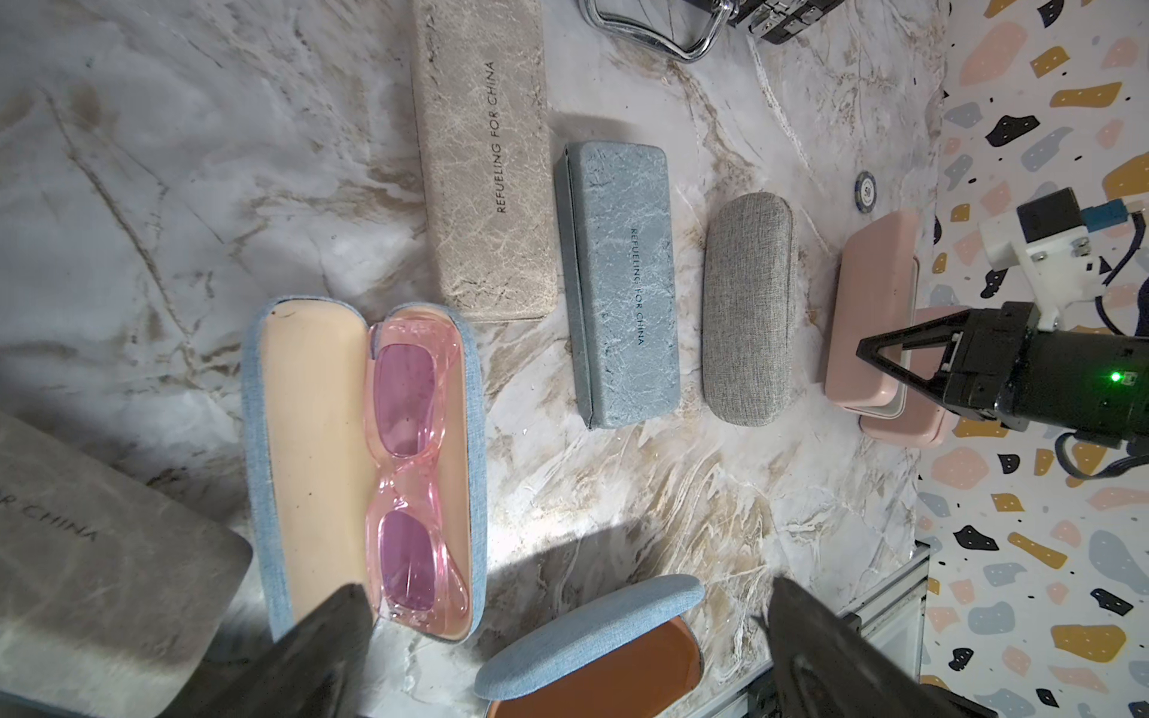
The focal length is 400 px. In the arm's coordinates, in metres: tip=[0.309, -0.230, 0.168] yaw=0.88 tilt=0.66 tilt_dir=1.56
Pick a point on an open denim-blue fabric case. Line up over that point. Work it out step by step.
Open denim-blue fabric case: at (254, 435)
Going straight down, the gripper lands at: (449, 475)
Error right in the image ≈ -0.070 m
Error up in the image ≈ 0.025 m
Image right, in the arm's axes = (cos(yaw), sin(yaw)) = (cos(0.88), sin(0.88)) = (0.637, 0.771)
Image up, in the arm's axes = (-sin(yaw), cos(yaw)) = (-0.771, 0.637)
Move = error right × image right + error up × image up = -0.070 × (0.637, 0.771) + 0.025 × (-0.771, 0.637) = (-0.064, -0.038) m
Goal = tip + move = (0.309, -0.230) + (-0.064, -0.038) = (0.245, -0.268) m
Length of the move = √((-0.064)² + (-0.038)²) = 0.074 m
Lined up already (within 0.02 m)? 0.074 ≥ 0.02, so no
